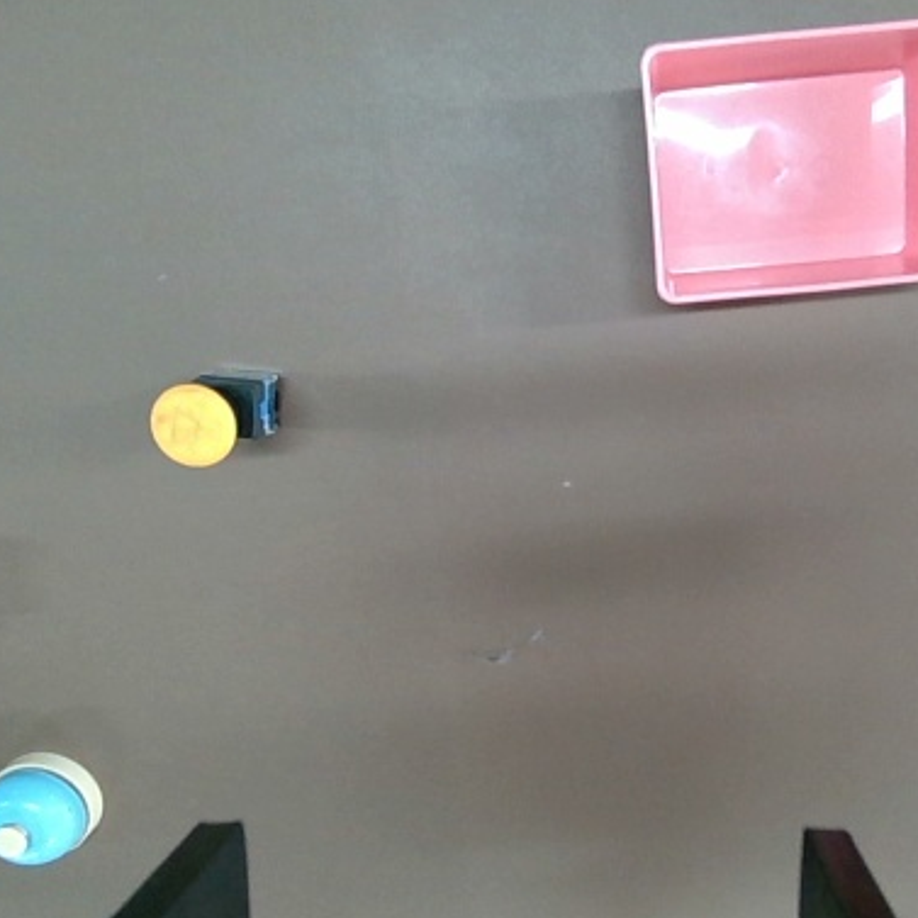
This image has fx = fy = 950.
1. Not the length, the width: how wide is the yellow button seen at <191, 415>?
Approx. 1.5 in
